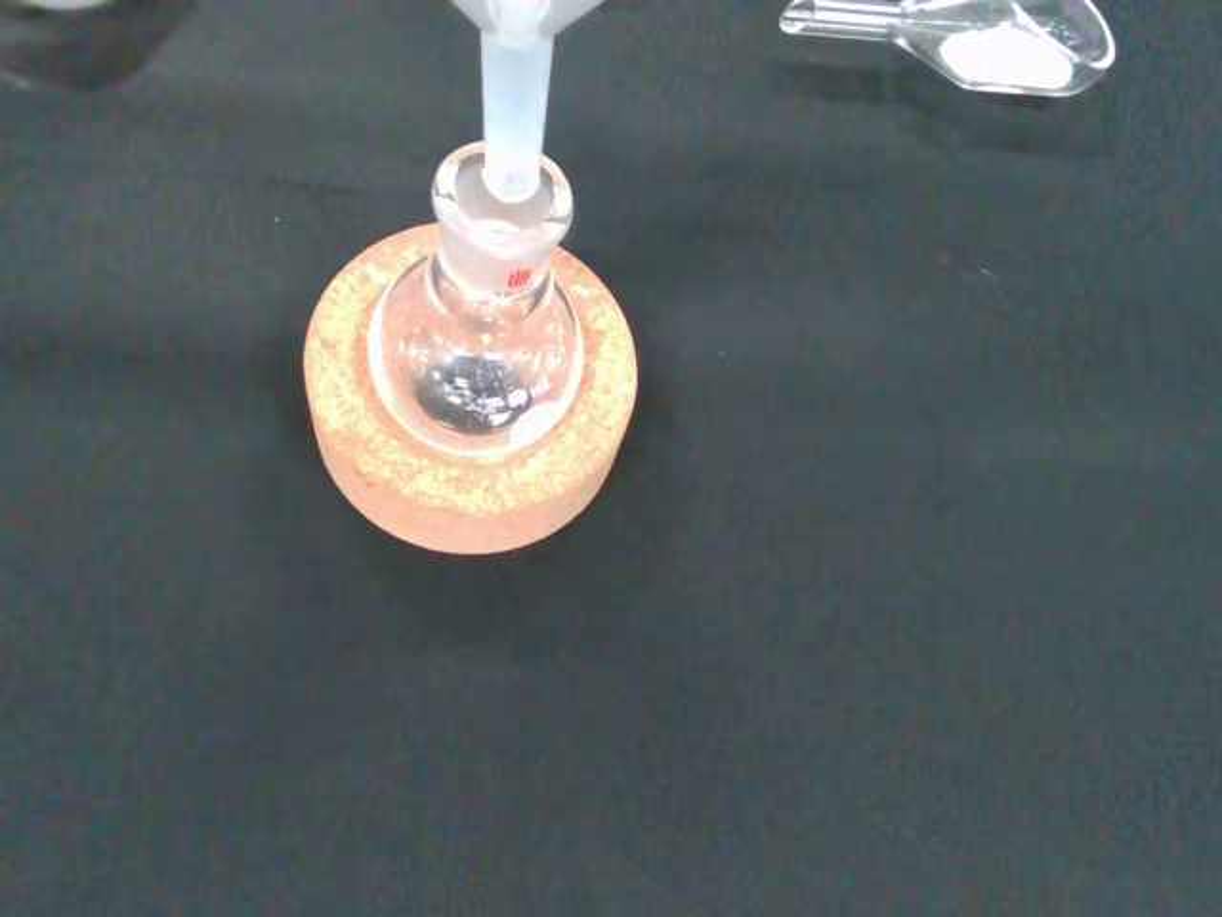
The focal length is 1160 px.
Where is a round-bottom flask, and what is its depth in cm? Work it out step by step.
Pixel: (472, 333)
Edges: (393, 281), (579, 325)
Apparent span = √((579 − 393)² + (325 − 281)²) = 191 px
Actual span ≈ 4.3 cm
Distance = focal length × actual span ÷ apparent span = 1160 × 4.3 ÷ 191 = 26.1 cm
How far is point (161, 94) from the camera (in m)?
0.322
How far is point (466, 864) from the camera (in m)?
0.259
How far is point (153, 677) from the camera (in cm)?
26.4
